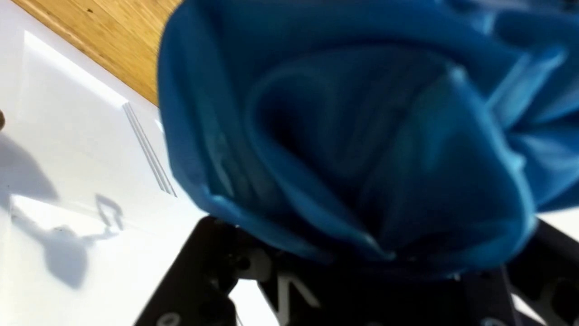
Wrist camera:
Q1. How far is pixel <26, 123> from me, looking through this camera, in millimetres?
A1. 479 millimetres

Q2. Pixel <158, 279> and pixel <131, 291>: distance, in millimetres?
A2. 53 millimetres

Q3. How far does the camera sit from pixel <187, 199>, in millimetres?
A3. 715 millimetres

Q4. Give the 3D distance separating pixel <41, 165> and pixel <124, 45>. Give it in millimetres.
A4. 878 millimetres

